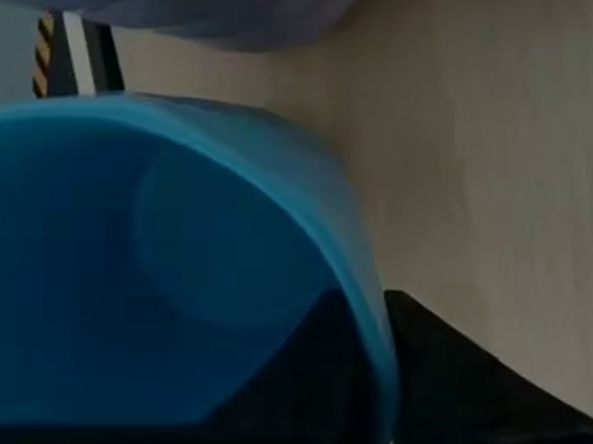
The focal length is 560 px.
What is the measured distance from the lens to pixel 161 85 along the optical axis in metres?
0.18

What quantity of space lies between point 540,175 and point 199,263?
9.8 centimetres

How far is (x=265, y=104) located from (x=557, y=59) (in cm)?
8.5

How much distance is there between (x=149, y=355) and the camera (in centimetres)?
14.2

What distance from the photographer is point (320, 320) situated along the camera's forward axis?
3.52 inches

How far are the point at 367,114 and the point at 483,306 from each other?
0.222 feet

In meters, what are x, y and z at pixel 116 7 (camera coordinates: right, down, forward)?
(-0.027, -0.033, 0.086)

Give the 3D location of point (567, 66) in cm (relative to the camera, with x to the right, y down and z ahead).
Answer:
(7.3, -4.2, 14.8)

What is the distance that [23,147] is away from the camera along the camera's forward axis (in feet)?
0.34

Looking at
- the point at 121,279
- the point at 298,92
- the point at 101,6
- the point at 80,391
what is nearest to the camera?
the point at 101,6

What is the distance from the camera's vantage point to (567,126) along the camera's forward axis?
0.494 ft

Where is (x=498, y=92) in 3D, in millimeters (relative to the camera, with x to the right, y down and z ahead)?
(57, -36, 154)

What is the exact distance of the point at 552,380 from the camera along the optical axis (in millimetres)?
166

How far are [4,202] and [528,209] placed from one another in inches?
5.21

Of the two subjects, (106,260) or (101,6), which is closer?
(101,6)

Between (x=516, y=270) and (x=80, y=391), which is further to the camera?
(x=516, y=270)

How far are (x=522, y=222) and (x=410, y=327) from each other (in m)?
0.09

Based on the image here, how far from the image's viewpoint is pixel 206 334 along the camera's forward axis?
0.495ft

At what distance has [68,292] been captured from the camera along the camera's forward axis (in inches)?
5.29

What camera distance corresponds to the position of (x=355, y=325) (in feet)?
0.28

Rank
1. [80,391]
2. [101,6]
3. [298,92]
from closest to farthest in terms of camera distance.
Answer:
[101,6]
[80,391]
[298,92]

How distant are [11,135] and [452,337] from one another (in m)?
0.08

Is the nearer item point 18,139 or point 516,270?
point 18,139
